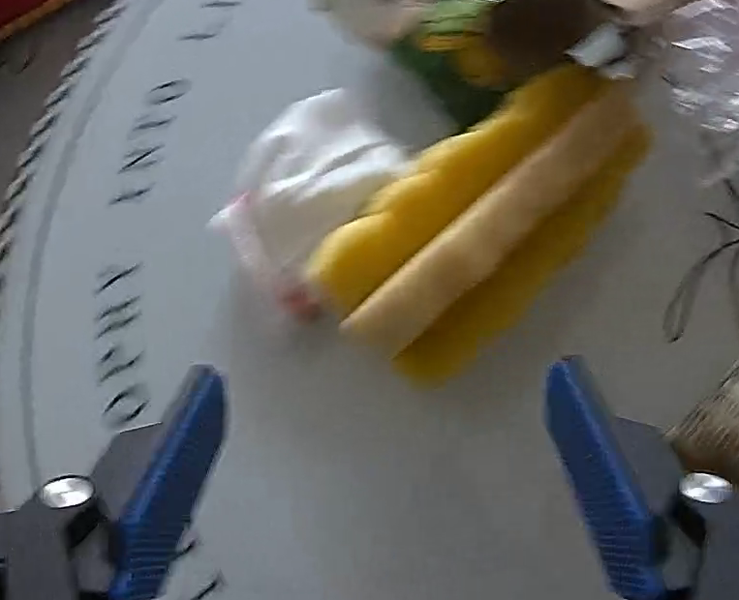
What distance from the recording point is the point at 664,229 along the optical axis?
0.592ft

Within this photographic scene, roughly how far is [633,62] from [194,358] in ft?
0.645

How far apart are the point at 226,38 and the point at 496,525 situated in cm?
27.9

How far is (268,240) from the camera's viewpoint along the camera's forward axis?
215mm

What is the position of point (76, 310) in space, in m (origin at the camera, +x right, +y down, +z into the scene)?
(-0.147, 0.008, 0.274)

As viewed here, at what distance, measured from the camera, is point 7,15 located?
1231mm

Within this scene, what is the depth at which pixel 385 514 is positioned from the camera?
0.614 ft

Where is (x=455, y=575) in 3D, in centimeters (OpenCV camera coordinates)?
(2.6, 8.7, 17.2)

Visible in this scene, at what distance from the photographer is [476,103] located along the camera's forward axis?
194 mm

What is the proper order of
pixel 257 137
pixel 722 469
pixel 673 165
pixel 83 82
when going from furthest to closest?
1. pixel 83 82
2. pixel 257 137
3. pixel 673 165
4. pixel 722 469

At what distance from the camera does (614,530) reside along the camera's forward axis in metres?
0.080

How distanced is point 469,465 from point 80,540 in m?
0.132

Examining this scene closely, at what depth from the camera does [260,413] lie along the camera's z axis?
217mm

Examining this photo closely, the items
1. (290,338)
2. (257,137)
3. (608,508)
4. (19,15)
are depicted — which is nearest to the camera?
(608,508)

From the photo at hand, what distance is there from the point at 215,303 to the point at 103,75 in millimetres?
209

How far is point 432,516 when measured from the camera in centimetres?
18.1

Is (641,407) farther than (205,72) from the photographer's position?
No

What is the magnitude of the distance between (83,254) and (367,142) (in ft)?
0.575

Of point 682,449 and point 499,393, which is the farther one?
point 499,393

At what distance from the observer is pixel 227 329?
0.235m

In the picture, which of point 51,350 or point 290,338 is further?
point 51,350

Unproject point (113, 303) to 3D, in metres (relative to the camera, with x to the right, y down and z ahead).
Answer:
(-0.121, 0.004, 0.265)

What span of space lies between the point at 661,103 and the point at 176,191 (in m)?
0.218
